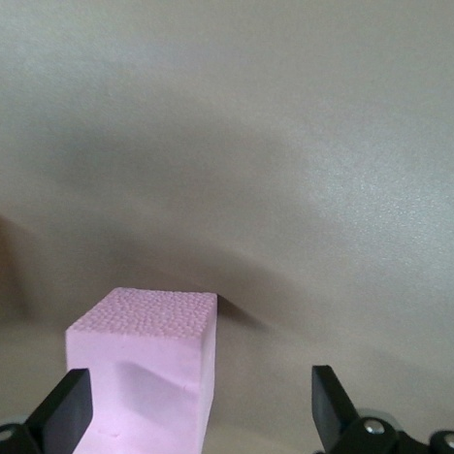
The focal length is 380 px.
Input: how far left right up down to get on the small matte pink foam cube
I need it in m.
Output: 0.026 m left; 0.012 m up.
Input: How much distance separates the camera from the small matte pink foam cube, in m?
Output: 0.164 m.
